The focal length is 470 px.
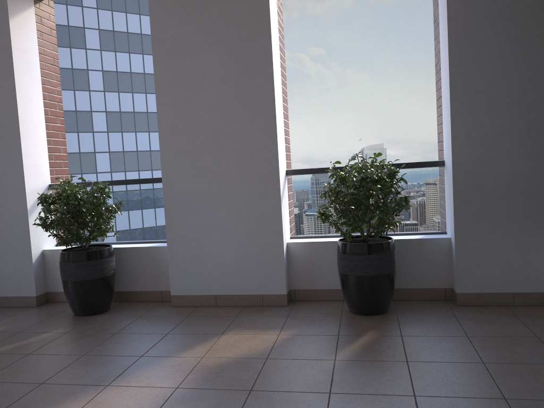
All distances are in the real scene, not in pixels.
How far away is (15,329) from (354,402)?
9.13 ft

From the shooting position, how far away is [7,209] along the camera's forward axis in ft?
13.9

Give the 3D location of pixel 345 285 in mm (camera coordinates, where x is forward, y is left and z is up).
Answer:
(3488, -541, -600)

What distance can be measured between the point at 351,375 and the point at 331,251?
1.47m

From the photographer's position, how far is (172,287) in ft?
13.1

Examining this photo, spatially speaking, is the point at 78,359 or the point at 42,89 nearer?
the point at 78,359

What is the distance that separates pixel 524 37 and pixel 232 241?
2.63 metres

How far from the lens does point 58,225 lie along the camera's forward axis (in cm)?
373

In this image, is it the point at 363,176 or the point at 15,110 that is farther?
the point at 15,110

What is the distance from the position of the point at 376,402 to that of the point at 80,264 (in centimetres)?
261

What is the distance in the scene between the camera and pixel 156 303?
4.16 metres

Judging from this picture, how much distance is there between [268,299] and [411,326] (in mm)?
1180

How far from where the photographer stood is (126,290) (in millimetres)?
4250

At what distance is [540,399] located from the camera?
2.14 m

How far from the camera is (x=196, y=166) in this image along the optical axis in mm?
3871

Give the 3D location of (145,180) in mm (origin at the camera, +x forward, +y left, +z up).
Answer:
(4316, 1156, 217)

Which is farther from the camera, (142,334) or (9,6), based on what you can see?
(9,6)

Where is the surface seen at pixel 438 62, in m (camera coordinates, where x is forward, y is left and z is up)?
(3.88, -1.37, 1.16)

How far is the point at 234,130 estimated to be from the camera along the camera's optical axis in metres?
3.79

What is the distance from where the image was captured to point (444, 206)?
385cm

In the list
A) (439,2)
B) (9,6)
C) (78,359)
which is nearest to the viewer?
(78,359)

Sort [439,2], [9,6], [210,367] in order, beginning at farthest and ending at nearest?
[9,6]
[439,2]
[210,367]

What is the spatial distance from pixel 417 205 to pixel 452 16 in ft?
4.77
